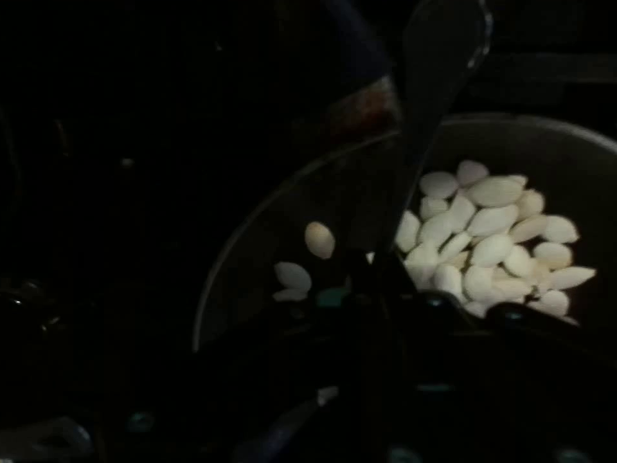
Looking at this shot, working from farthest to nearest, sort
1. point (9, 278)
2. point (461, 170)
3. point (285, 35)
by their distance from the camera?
point (9, 278)
point (461, 170)
point (285, 35)

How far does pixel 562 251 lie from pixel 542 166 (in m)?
0.047

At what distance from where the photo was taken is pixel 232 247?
16.8 centimetres

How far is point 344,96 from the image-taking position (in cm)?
15.0

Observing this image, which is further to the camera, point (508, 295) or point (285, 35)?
point (508, 295)

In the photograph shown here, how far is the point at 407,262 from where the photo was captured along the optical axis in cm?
20.5

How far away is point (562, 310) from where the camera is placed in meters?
0.219

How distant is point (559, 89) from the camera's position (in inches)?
8.41

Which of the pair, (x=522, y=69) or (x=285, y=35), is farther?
(x=522, y=69)

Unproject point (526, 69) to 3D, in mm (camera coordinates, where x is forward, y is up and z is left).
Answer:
(208, 70, -93)

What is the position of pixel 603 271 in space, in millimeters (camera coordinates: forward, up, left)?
(207, -17, -124)

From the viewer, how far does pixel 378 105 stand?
15.2cm

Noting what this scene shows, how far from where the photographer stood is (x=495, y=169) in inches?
7.41

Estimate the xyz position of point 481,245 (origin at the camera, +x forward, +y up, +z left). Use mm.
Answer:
(203, -6, -72)

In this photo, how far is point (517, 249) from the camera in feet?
0.673

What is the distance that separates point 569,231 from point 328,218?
100 millimetres

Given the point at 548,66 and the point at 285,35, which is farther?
the point at 548,66

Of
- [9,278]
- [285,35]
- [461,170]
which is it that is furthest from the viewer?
[9,278]

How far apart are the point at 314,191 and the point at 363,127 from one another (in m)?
0.038

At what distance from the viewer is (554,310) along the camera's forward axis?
0.718ft

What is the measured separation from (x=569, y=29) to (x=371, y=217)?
0.113 m

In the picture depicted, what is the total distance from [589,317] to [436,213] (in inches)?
3.53

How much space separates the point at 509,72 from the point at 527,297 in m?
0.099
